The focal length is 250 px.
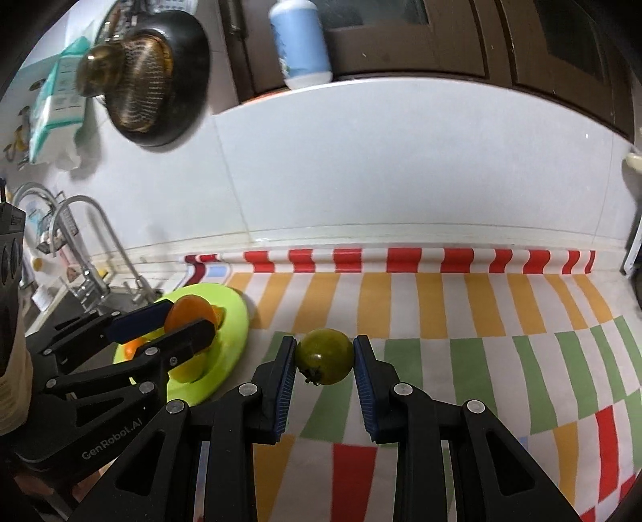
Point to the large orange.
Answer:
(191,317)

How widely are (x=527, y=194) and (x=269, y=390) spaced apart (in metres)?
0.354

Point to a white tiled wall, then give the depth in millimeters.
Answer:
(401, 169), 261 millimeters

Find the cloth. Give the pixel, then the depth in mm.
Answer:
(441, 305), 267 mm

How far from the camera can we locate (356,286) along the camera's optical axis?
1.043 ft

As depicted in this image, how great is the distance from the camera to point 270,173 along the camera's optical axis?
29.8 cm

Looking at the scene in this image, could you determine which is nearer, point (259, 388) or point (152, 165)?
point (259, 388)

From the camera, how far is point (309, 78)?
0.720 feet

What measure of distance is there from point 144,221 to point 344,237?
0.403 meters

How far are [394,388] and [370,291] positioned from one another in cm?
23.7

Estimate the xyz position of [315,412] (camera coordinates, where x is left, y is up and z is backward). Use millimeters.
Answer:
(9, -122, -197)

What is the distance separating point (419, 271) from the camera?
318mm

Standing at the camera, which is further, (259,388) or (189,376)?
(189,376)

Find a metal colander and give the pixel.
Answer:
[141, 84]

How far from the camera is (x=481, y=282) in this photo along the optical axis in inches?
11.02

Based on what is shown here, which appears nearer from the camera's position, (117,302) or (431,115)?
(431,115)

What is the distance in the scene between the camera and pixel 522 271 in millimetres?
273

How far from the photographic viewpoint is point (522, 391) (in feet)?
0.524

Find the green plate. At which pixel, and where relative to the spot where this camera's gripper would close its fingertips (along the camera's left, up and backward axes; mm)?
[237,321], offset (106, -18, -151)

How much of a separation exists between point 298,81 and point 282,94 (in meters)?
0.026

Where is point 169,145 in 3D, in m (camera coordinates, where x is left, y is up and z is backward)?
(0.237, 0.200, -0.284)

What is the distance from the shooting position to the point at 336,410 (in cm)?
19.6
